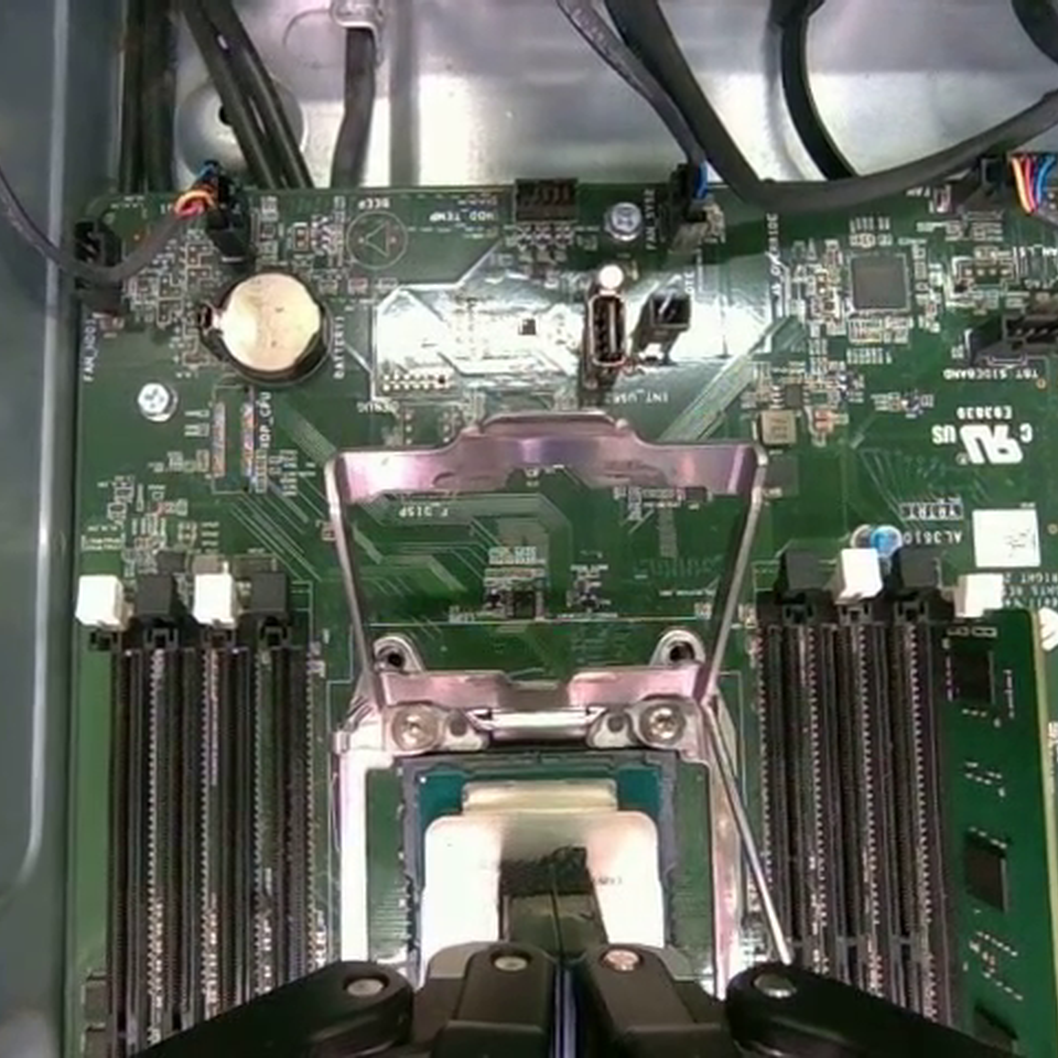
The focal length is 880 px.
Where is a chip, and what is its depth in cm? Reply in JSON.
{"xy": [876, 274], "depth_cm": 17.8}
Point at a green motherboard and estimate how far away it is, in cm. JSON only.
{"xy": [953, 386], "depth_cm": 17.6}
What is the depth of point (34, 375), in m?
0.16
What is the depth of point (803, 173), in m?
0.19
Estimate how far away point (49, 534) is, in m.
0.17
